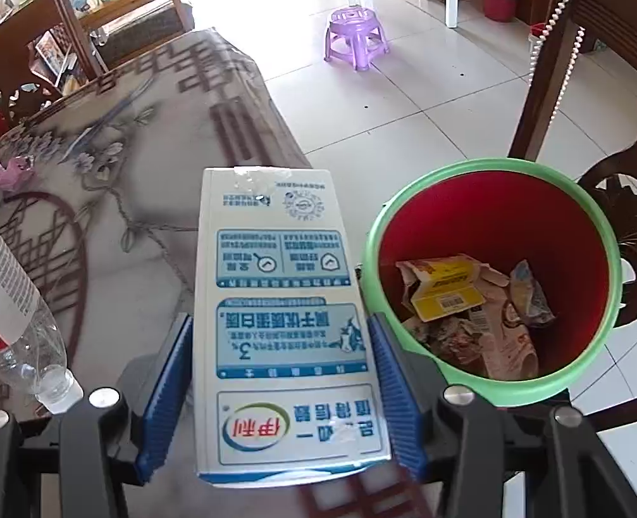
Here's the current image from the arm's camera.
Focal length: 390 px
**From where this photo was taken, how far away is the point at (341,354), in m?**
The point at (341,354) sits about 0.110 meters away.

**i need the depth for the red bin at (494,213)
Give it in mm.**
I'd say 406 millimeters.

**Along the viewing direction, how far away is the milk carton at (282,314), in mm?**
The camera is 114 millimeters from the milk carton at (282,314).

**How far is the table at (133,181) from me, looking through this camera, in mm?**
Around 410 millimeters.

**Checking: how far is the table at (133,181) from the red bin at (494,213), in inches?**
16.3 inches

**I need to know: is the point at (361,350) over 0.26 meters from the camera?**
no

